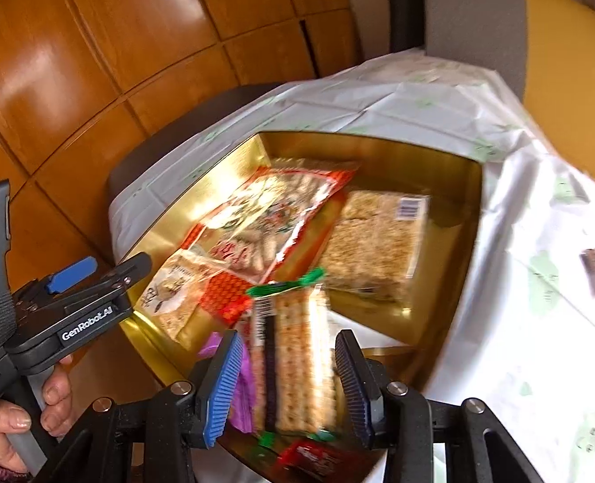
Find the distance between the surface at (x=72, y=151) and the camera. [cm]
56 cm
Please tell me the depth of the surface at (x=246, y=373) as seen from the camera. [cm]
15 cm
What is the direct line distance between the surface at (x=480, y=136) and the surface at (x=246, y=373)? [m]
0.40 m
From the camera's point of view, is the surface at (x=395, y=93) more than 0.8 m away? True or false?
False
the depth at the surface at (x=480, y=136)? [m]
0.30 m
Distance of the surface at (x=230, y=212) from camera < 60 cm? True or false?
True
